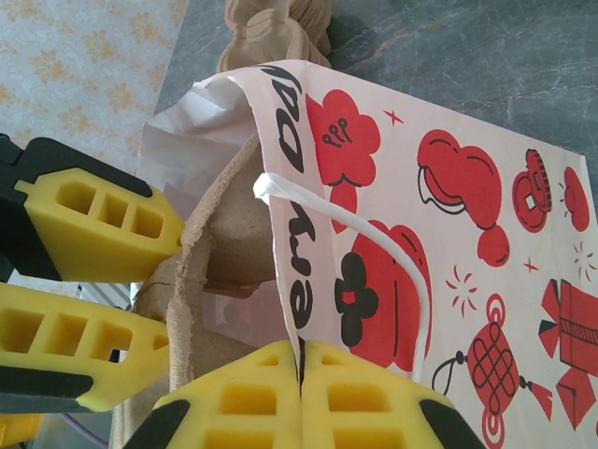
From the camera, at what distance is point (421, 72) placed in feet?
1.215

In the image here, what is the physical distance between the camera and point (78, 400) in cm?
9.2

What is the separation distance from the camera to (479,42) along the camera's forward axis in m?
0.340

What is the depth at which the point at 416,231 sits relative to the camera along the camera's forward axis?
0.152m

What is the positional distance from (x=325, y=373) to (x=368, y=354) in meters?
0.054

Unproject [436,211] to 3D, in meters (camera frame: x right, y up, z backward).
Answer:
(0.060, 0.004, -0.162)

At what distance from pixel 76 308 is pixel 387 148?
0.123 meters

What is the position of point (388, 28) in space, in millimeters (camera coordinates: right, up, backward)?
(95, 214, -403)

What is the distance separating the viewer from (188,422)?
57 millimetres

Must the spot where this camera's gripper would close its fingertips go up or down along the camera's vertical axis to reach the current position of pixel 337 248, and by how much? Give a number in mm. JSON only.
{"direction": "up", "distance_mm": 26}

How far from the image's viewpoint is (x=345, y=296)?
120mm

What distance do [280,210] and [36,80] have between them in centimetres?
71.8

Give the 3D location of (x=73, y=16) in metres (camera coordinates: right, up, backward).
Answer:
(-0.395, 0.353, -0.624)

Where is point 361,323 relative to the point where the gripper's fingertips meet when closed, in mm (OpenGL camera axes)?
(19, 1, -29)

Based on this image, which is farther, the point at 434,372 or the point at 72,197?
the point at 434,372

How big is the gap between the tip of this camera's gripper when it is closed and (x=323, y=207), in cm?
4.4

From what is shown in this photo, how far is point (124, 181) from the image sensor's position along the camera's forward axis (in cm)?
12.9

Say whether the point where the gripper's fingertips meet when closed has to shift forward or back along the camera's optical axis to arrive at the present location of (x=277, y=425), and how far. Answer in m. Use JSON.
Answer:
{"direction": "back", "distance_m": 0.037}

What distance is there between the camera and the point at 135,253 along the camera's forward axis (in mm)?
125

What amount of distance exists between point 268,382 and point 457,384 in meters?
0.112

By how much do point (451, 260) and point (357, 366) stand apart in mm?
103

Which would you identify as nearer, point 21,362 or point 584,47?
point 21,362

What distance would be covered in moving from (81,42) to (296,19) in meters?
0.489

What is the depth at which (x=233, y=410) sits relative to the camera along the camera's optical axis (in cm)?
7.0

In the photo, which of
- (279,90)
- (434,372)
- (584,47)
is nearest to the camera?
(279,90)

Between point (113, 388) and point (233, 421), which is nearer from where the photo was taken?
point (233, 421)

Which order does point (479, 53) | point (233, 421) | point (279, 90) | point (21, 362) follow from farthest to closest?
point (479, 53), point (279, 90), point (21, 362), point (233, 421)
